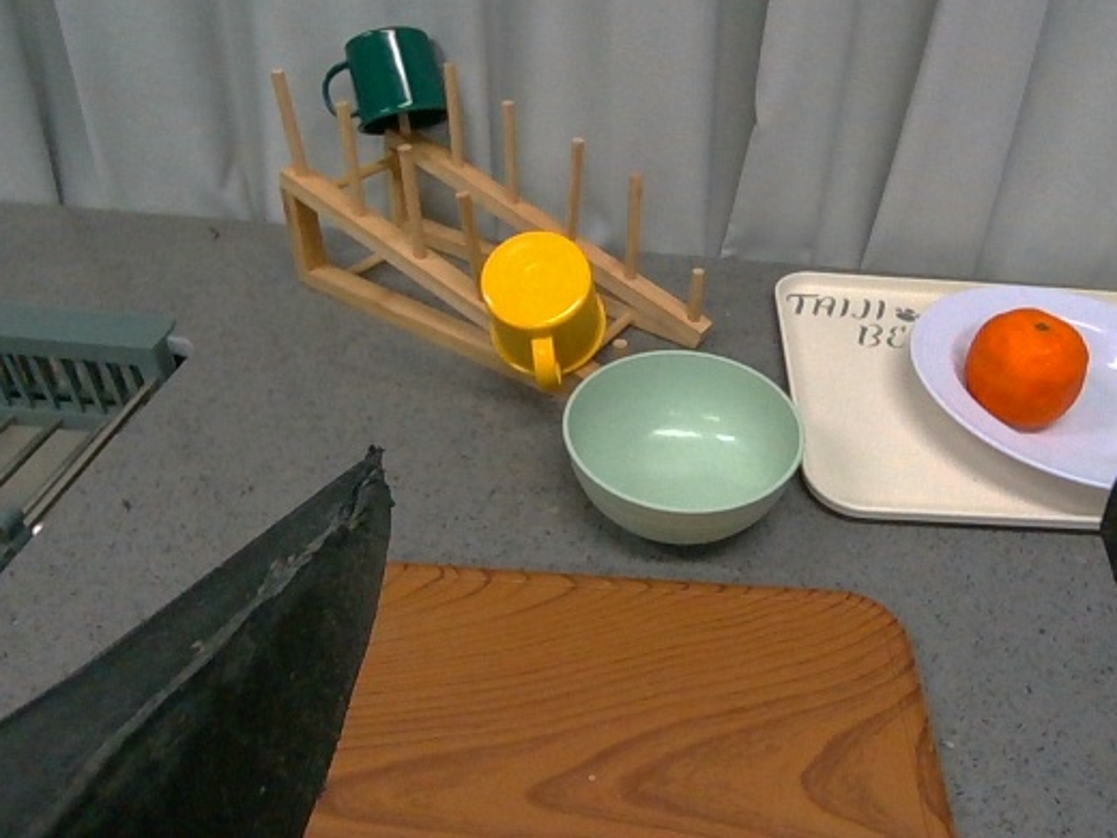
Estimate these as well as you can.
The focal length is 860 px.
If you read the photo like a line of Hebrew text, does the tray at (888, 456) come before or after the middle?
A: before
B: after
A
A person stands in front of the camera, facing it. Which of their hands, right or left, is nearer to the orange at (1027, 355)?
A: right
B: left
B
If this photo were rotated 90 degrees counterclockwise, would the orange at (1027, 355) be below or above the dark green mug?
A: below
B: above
B
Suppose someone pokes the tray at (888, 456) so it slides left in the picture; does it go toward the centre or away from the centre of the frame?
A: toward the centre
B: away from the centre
A
